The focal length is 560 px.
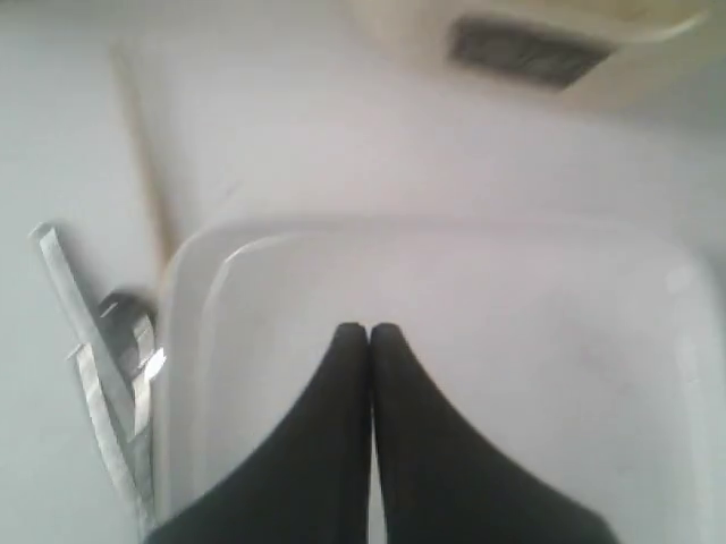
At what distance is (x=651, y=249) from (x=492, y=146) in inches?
3.64

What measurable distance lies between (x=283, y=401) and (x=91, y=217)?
130 millimetres

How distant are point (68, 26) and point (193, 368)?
0.194m

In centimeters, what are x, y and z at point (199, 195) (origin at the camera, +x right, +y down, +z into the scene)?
(-8.1, -2.7, 28.0)

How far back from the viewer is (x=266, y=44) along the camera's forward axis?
0.300m

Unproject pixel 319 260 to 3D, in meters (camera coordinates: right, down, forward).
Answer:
(-0.020, 0.005, 0.266)

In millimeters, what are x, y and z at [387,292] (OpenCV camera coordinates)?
(12, 21, 268)

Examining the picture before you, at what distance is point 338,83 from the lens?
296mm

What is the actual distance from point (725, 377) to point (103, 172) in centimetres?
31.7

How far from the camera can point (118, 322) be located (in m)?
0.262

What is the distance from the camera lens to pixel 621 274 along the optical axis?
0.271m

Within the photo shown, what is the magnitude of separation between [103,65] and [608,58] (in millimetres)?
243

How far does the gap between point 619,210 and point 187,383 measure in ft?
0.736

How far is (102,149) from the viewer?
28.4cm

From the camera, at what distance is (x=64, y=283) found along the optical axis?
268 millimetres

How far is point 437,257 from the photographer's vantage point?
0.270 meters

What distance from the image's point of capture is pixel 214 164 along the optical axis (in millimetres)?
284

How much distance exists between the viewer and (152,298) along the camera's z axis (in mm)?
263
